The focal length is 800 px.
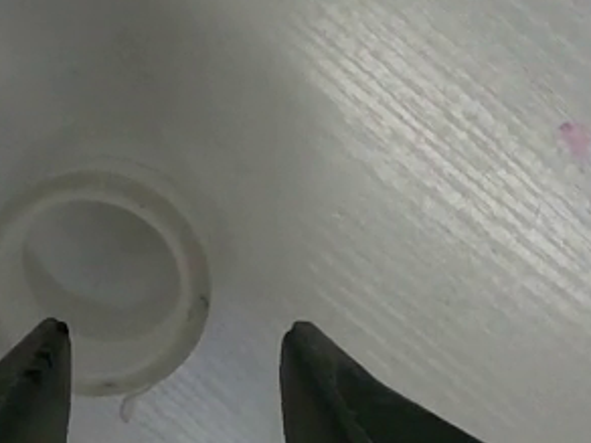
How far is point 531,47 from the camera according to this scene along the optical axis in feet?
0.57

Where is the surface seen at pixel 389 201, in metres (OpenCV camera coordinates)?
(0.020, -0.004, 0.179)

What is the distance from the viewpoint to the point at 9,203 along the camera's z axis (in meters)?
0.17

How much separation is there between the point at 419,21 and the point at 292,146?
37 mm

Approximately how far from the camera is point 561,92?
0.18m

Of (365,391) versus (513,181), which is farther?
(513,181)

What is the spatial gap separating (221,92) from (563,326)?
0.308ft

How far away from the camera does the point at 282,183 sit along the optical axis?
17.6 centimetres

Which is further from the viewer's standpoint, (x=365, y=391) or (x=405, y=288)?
(x=405, y=288)

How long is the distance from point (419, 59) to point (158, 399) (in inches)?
3.82

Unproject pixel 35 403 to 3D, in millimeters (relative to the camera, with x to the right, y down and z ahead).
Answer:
(-35, 24, 102)

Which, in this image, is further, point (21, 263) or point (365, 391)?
point (21, 263)

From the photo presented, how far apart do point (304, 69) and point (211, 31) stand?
0.070ft

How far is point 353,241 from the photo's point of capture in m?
0.18

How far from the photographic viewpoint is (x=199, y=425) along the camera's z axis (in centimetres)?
18.9

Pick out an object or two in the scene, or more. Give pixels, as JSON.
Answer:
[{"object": "clear tape ring", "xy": [96, 280]}]

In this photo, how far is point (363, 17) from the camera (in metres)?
0.17

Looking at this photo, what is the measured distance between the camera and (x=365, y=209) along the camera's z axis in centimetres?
17.9
